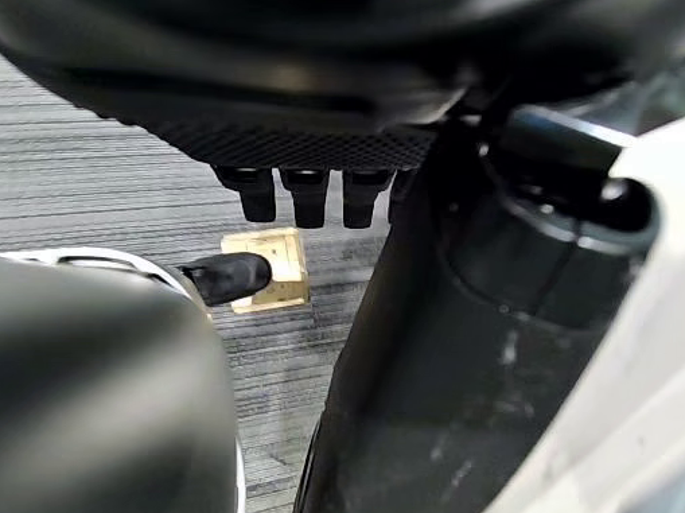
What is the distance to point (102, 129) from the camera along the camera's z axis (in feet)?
1.937

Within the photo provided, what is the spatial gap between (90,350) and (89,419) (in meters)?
0.027

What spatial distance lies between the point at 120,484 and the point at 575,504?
379 millimetres

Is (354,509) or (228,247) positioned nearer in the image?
(354,509)

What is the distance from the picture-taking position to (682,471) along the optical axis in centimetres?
25.9

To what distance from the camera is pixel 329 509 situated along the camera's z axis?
8.0 centimetres

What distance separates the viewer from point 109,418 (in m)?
0.076

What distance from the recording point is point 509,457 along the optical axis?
0.216 ft

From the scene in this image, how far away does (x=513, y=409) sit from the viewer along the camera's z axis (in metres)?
0.061

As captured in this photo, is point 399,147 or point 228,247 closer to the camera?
point 399,147

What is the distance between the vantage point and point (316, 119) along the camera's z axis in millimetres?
62

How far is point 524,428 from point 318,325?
0.583m

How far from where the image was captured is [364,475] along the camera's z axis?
72mm

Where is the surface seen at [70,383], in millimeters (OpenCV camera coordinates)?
(-54, 25, 80)

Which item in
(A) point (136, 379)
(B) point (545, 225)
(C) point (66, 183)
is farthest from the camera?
(C) point (66, 183)

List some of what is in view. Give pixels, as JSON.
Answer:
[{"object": "small wooden block", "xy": [287, 261]}]

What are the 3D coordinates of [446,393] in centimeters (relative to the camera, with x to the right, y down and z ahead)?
(1.6, 2.1, 6.2)

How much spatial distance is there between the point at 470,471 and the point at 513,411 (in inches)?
0.58
